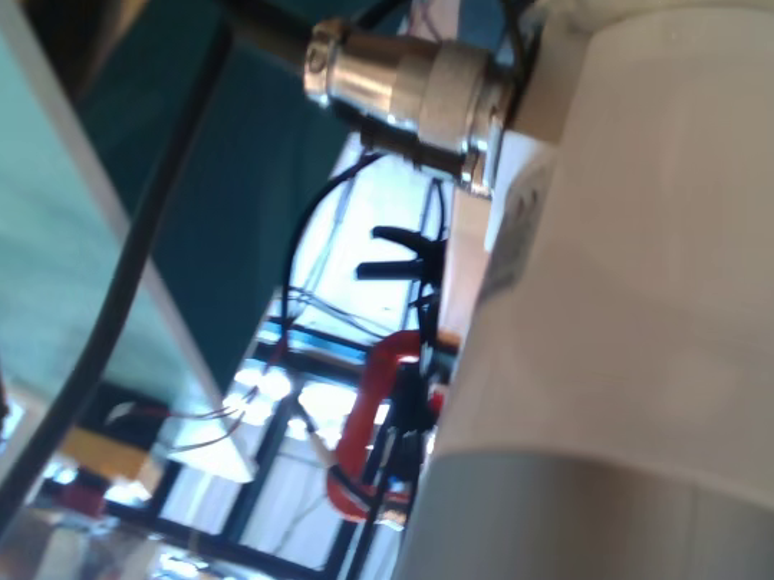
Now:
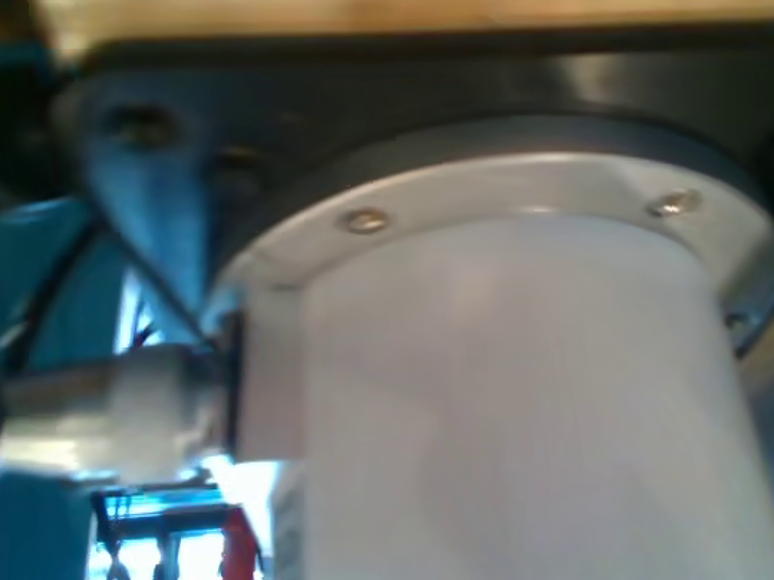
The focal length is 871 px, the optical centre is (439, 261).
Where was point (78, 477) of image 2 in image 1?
[387, 118]
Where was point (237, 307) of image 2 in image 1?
[533, 38]
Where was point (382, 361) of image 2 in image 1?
[635, 96]
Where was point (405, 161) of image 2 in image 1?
out of view
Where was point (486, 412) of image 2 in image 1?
[704, 149]
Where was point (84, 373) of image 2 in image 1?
[416, 46]
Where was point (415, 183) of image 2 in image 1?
out of view
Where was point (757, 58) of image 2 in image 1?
out of view
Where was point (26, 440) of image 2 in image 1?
[364, 80]
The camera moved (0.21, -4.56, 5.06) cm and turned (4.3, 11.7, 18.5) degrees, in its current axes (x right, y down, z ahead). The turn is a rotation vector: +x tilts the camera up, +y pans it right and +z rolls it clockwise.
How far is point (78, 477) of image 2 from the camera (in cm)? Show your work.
In image 1: (387, 118)
Lens distortion: small
With the camera's turn undone = (387, 118) rotated by (-4.3, -11.7, -18.5) degrees = (174, 233)
Disparity in y = 233 - 477 = -244 px
Pixels from centre = 233 - 261 = -28 px
Depth = (focal length * move down - pixels from centre * move ahead) / disparity = (871 * (-4.56) - (-28) * 5.06) / (-244) = (-3971.76 - (-141.68)) / (-244) = -3830.08 / (-244) = 15.7 cm
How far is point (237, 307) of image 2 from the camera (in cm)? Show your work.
In image 1: (533, 38)
Lens distortion: small
With the camera's turn undone = (533, 38) rotated by (-4.3, -11.7, -18.5) degrees = (293, 115)
Disparity in y = 115 - 307 = -192 px
Pixels from centre = 115 - 261 = -146 px
Depth = (focal length * move down - pixels from centre * move ahead) / disparity = (871 * (-4.56) - (-146) * 5.06) / (-192) = (-3971.76 - (-738.76)) / (-192) = -3233 / (-192) = 16.8 cm
